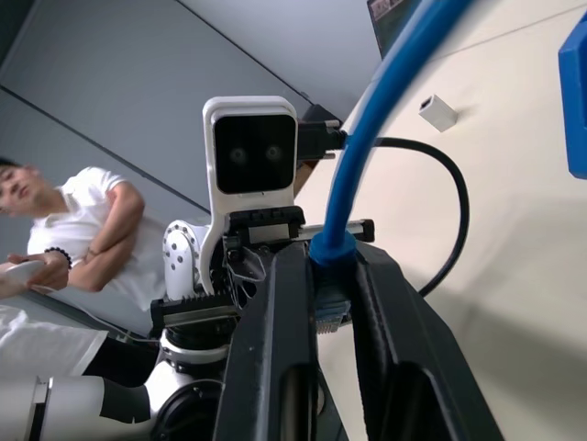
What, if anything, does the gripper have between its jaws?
It is holding the end of a blue cable with a clear plastic plug.
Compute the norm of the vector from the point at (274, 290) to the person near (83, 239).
The distance is about 125.5 centimetres.
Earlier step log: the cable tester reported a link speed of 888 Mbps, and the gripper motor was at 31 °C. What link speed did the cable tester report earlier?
The cable tester reported a link speed of 888 Mbps.
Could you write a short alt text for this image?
Robot gripper with a blue cable above a pale table, with a second robot arm and a person in white behind it.
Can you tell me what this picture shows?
A tilted view from a robot's gripper shows its dark jaws around the end of a blue cable, with another robot arm carrying a camera-like device, a pale tabletop and a person in a white shirt in the background.
